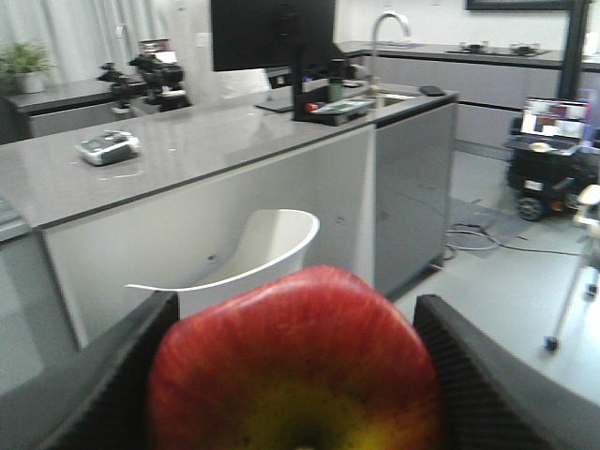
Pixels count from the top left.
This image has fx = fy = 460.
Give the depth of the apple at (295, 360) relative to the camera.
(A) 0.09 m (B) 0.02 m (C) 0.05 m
A
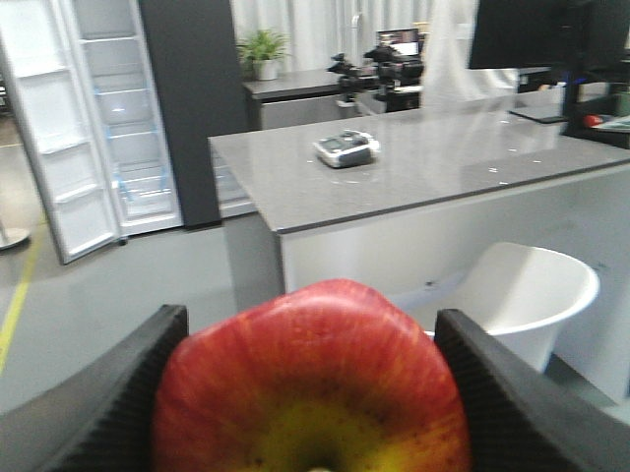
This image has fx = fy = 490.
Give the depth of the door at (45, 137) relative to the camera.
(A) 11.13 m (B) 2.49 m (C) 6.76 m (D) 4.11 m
B
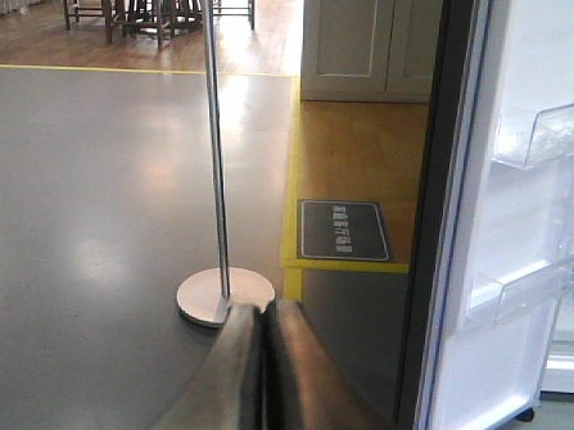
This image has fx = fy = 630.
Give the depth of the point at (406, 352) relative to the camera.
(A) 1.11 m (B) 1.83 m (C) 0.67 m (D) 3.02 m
A
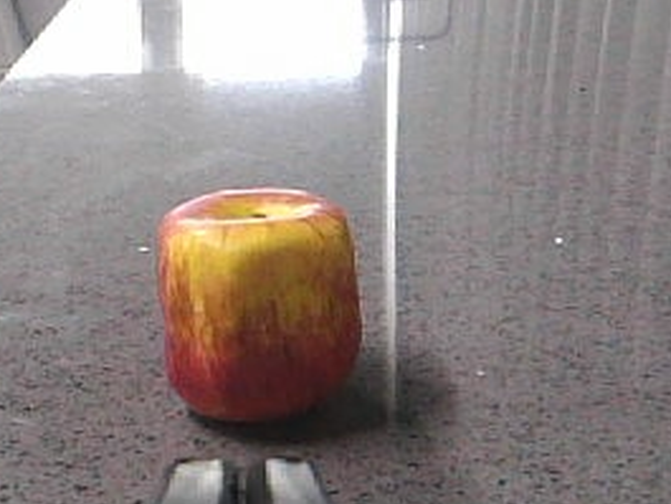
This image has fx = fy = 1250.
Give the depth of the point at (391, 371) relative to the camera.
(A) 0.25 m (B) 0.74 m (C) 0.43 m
C
